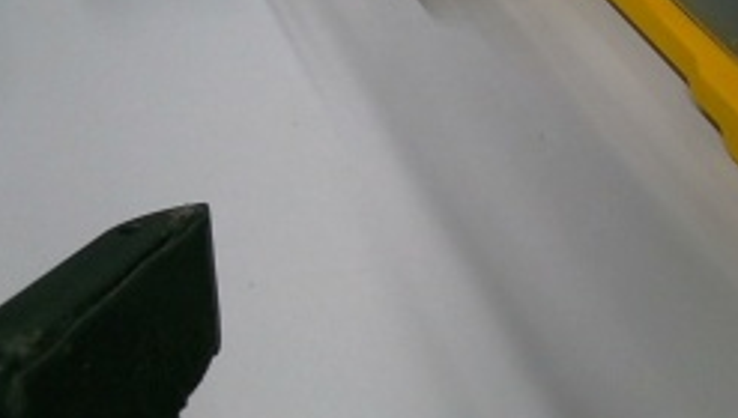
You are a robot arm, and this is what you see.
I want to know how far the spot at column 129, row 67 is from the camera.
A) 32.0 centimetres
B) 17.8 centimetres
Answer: A)
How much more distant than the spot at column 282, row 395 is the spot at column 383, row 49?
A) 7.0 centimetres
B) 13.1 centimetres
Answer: A)
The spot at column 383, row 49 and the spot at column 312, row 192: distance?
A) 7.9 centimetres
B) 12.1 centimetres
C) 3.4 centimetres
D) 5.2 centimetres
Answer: A)
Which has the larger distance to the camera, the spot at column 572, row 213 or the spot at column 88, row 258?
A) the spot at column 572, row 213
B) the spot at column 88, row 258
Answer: A)
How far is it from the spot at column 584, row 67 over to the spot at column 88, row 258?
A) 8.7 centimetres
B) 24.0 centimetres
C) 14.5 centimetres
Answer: B)
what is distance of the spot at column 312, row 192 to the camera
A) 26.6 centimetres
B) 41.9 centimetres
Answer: A)
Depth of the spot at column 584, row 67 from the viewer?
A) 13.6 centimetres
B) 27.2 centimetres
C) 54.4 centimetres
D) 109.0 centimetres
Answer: B)
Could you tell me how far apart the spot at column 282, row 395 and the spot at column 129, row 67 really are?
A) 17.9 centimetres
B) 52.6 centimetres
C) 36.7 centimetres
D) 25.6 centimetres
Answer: A)
